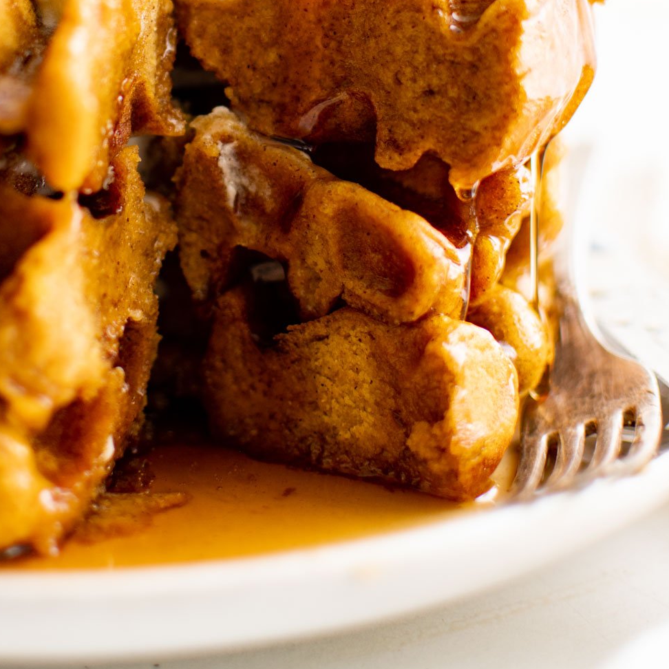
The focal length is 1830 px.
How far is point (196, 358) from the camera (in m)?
0.317
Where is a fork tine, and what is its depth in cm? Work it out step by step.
Position in the image: (644, 434)
Endpoints: (633, 472), (655, 396)
Apparent size = √((655 − 633)² + (472 − 396)²) = 79 px
Real size ≈ 1.2 cm
Depth = focal length × real size ÷ apparent size = 1830 × 1.2 ÷ 79 = 27.8 cm
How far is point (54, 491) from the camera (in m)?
0.265
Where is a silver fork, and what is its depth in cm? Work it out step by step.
Position in the image: (583, 382)
Endpoints: (579, 149), (586, 481)
Apparent size = √((586 − 579)² + (481 − 149)²) = 332 px
Real size ≈ 5.5 cm
Depth = focal length × real size ÷ apparent size = 1830 × 5.5 ÷ 332 = 30.3 cm
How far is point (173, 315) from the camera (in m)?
0.317
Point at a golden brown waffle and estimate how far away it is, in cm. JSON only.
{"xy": [396, 35], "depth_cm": 28.7}
